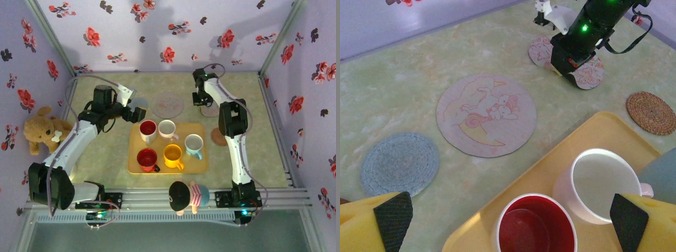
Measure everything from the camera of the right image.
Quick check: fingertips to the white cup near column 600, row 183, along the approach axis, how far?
13.9cm
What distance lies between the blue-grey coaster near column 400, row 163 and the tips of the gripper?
26.1cm
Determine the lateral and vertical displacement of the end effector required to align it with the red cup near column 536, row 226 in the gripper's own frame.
Right: 3.5cm, then down: 18.1cm
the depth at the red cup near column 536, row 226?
27.8cm
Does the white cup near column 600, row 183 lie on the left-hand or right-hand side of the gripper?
Right
